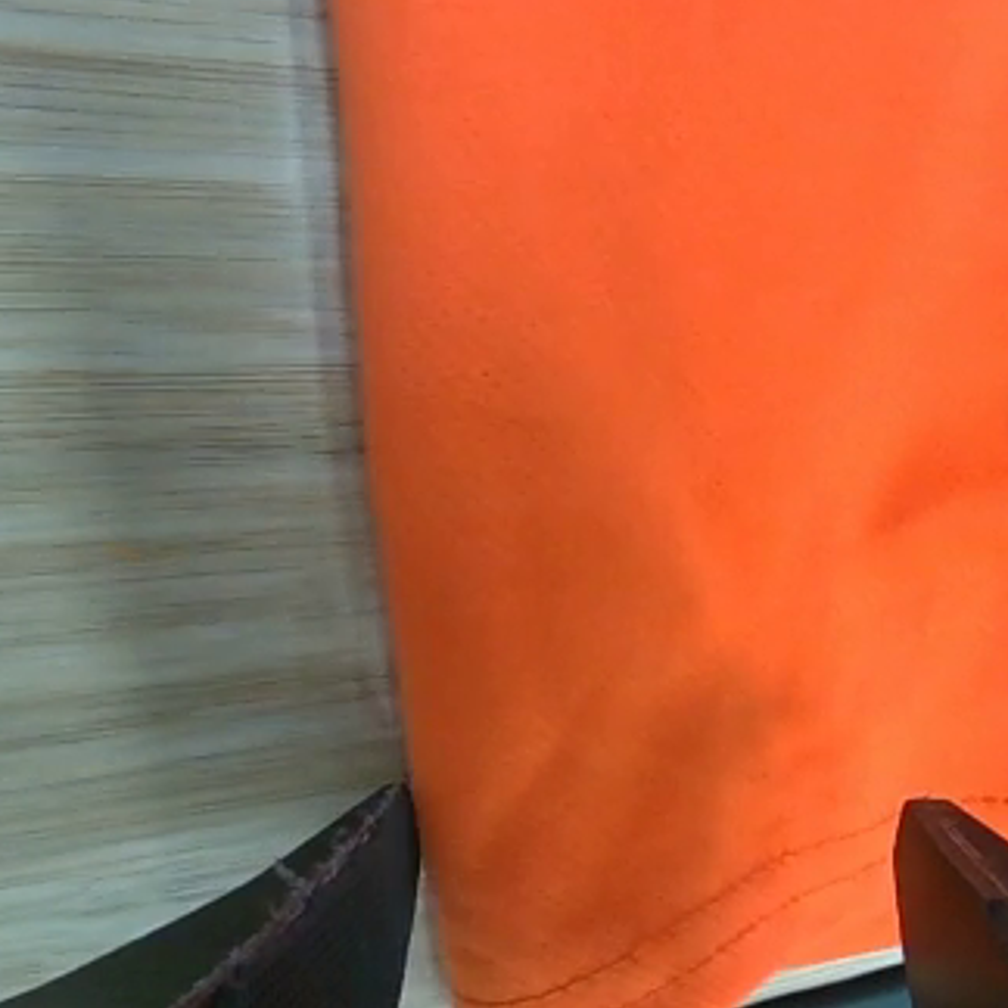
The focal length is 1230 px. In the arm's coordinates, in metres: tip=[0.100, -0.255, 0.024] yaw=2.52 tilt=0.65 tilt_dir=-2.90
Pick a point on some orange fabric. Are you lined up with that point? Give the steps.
Orange fabric: pixel (1003, 368)
Where the gripper would land if it went straight down: (645, 804)
Offset right in the image ≈ 0.053 m
Offset up in the image ≈ 0.050 m
Image right, in the arm's axes = (cos(yaw), sin(yaw)) = (cos(2.52), sin(2.52)) = (-0.813, 0.582)
Image up, in the arm's axes = (-sin(yaw), cos(yaw)) = (-0.582, -0.813)
Move = offset right × image right + offset up × image up = 0.053 × (-0.813, 0.582) + 0.050 × (-0.582, -0.813) = (-0.072, -0.010) m
Goal = tip + move = (0.100, -0.255) + (-0.072, -0.010) = (0.028, -0.265) m
Length of the move = √((-0.072)² + (-0.010)²) = 0.073 m
Lined up (within 0.02 m)? 0.073 ≥ 0.02, so no
